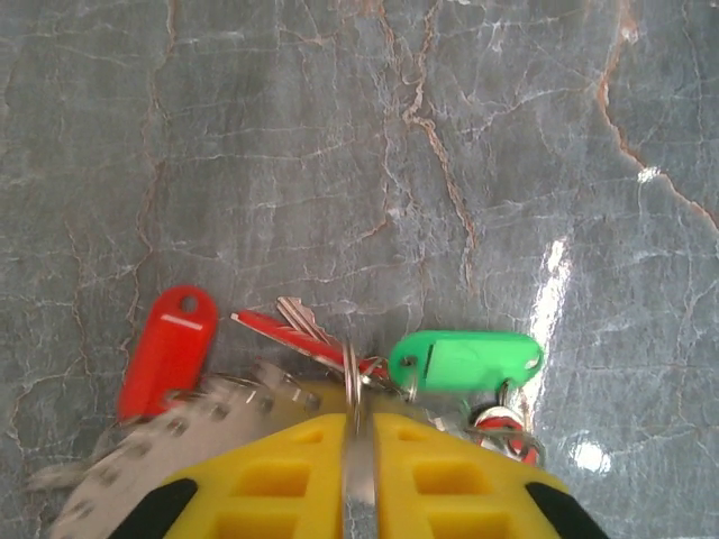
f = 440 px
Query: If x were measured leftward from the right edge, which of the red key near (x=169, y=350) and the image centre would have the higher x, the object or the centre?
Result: The object.
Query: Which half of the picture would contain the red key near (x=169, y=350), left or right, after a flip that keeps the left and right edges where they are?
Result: Left.
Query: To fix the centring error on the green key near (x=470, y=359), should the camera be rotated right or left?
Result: Right.
